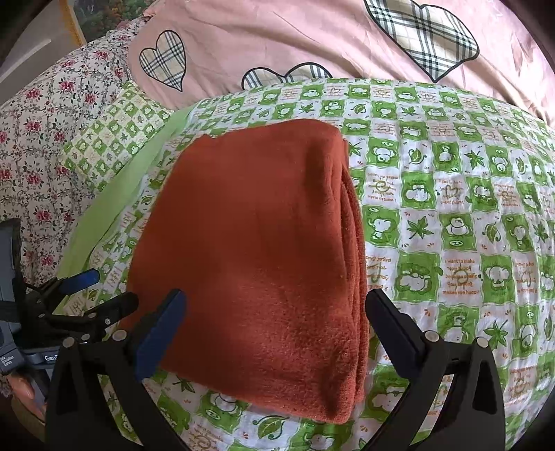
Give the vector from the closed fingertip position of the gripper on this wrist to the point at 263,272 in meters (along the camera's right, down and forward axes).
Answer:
(-0.010, -0.009, 0.012)

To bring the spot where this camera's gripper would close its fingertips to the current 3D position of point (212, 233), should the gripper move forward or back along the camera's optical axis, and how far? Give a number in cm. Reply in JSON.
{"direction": "forward", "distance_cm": 3.7}

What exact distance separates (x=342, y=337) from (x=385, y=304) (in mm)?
35

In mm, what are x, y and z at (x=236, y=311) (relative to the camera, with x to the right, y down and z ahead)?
(-26, 53, 133)

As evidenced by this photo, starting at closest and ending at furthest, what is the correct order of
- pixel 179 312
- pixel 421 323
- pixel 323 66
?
pixel 179 312, pixel 421 323, pixel 323 66

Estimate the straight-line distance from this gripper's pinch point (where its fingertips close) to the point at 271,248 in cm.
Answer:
3.1

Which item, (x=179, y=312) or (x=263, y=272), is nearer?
(x=179, y=312)

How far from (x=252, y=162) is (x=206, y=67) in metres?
0.365

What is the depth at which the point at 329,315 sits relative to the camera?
4.52 inches

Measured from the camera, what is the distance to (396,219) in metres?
0.176

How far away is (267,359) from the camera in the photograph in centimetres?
11.5

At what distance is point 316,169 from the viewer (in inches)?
6.72

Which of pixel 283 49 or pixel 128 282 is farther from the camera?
pixel 283 49

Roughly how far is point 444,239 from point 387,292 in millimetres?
75

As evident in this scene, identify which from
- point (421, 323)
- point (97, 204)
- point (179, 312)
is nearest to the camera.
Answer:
point (179, 312)

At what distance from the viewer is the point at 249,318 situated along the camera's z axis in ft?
0.423

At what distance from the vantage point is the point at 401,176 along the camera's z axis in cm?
19.3

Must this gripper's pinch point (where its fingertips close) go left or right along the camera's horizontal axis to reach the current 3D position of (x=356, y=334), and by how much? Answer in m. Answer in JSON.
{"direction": "right", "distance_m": 0.045}

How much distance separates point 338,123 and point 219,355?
29.1 centimetres

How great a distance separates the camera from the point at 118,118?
0.422 meters

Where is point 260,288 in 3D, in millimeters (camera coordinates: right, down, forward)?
(-11, 37, 136)

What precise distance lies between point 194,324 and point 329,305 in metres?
0.094

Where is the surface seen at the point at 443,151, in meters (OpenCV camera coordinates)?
(0.196, -0.094, 0.181)

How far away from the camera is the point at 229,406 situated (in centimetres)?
12.2

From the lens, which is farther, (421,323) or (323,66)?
(323,66)

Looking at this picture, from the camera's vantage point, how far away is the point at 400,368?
62mm

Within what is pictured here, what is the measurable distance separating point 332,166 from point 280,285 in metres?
0.108
